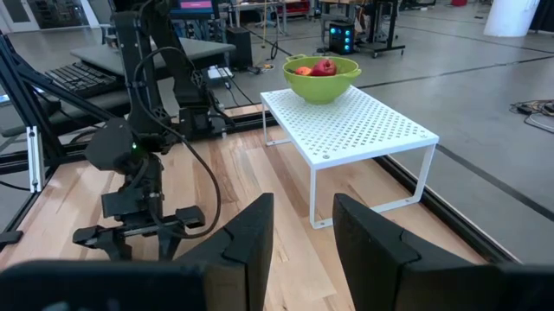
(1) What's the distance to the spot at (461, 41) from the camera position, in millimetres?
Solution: 5313
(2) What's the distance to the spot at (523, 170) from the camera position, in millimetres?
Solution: 2095
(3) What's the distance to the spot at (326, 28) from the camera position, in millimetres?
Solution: 5111
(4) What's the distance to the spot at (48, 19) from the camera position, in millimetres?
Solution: 4935
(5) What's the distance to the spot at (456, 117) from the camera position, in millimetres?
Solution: 2862
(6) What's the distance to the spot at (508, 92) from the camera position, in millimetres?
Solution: 3344
